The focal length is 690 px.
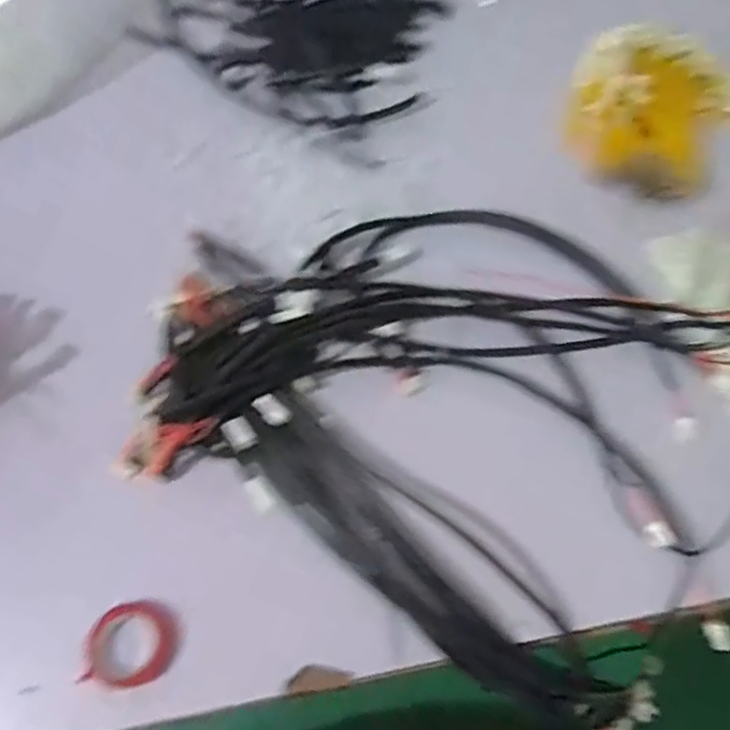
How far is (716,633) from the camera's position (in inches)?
19.21

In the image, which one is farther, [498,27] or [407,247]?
[498,27]

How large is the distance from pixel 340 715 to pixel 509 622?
30.69 inches

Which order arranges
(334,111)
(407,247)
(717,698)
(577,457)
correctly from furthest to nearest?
(717,698) → (334,111) → (407,247) → (577,457)

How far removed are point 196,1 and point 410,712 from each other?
1.08 m

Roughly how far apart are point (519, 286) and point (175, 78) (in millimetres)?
415

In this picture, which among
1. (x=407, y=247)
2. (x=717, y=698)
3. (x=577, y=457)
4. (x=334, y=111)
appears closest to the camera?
(x=577, y=457)

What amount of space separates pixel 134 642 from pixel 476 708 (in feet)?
2.58

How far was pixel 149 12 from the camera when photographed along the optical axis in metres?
0.75

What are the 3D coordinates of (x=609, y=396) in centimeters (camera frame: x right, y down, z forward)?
(21.0, 2.7, 57.8)

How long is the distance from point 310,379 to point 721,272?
1.210 feet

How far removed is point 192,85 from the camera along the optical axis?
70.8cm

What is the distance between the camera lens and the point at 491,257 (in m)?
0.63

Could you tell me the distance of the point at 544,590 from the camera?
52.1cm

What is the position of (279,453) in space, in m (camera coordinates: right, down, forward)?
(-0.068, 0.071, 0.550)

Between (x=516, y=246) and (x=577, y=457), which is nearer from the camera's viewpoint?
(x=577, y=457)

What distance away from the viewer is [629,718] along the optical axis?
1.811ft

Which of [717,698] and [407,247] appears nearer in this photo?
[407,247]

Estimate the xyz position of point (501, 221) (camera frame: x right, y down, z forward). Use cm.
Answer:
(13.1, -13.7, 64.8)

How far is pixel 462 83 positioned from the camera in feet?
2.29

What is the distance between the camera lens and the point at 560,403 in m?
0.57

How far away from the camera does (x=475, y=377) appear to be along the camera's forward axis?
579 mm

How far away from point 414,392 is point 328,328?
9.0 cm
